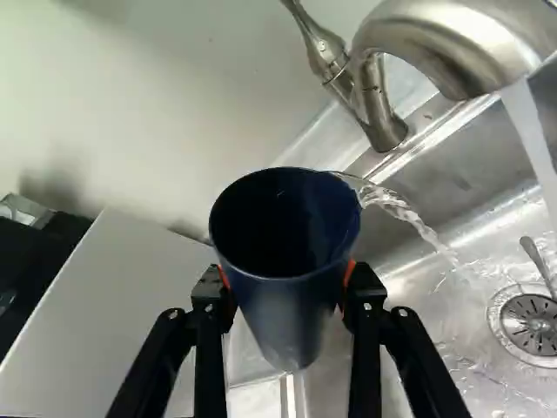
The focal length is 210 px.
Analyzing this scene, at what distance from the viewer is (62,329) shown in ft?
0.963

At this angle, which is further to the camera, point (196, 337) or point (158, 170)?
point (158, 170)

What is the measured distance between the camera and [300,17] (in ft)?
0.717

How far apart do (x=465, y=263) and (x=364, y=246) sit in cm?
16.4

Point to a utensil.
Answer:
(538, 262)

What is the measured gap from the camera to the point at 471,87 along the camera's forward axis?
0.324ft

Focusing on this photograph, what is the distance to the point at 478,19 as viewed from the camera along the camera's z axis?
0.088 m

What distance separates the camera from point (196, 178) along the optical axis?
488 millimetres

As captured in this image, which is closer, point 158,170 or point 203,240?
point 158,170

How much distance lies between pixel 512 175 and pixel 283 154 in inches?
14.92

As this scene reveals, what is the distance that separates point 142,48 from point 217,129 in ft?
0.512

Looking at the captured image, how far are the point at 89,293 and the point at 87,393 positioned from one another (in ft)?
0.472

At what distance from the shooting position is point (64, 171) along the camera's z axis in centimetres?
44.8

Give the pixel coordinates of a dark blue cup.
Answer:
(287, 322)

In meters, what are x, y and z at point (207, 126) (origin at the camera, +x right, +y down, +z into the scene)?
(-0.154, -0.177, 0.404)

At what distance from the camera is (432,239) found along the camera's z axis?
0.377 metres

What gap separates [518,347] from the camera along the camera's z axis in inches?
11.18

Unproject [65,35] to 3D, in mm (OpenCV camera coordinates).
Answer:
(-329, -273, 288)

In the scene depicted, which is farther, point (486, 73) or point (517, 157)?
point (517, 157)
